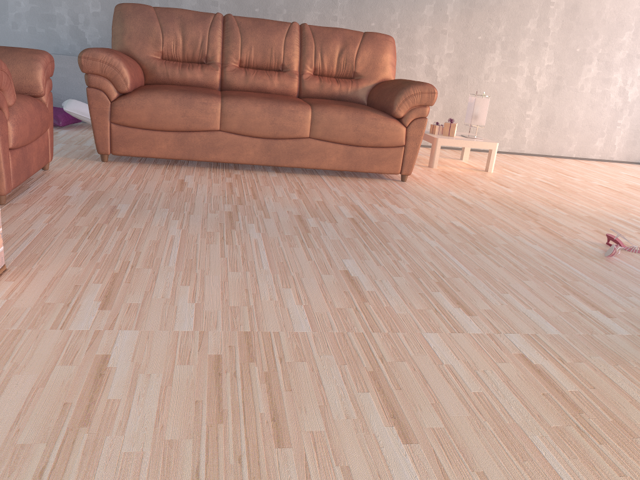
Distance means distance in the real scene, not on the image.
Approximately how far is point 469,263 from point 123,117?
2185mm

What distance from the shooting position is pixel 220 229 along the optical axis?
2.37m

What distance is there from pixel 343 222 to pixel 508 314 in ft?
3.40

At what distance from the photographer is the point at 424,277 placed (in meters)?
2.08

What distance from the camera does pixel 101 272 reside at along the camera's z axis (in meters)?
1.82

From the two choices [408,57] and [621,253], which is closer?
[621,253]

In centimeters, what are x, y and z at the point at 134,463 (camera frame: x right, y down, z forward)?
(-34, 41, 102)

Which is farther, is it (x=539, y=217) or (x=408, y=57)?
(x=408, y=57)

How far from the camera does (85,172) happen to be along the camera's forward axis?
3.08 m

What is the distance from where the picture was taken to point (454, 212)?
3.08m

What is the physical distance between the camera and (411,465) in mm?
1092

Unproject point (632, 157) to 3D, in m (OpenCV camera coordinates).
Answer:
(3.36, -0.89, 5.95)

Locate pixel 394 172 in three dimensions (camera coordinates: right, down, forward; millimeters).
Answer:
(498, -448, 3696)

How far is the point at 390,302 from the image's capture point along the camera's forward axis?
1.83 metres

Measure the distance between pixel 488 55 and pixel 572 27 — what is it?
88cm

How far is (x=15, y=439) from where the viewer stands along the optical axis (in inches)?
41.1

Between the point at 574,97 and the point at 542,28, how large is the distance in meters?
0.79

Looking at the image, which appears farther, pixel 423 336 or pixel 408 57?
pixel 408 57

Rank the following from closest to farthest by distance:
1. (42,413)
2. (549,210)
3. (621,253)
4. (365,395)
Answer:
(42,413)
(365,395)
(621,253)
(549,210)

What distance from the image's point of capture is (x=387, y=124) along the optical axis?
3561mm

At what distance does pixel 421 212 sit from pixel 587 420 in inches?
71.2

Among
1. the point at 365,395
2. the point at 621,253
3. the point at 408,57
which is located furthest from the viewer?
the point at 408,57

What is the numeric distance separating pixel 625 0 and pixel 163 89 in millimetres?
4607
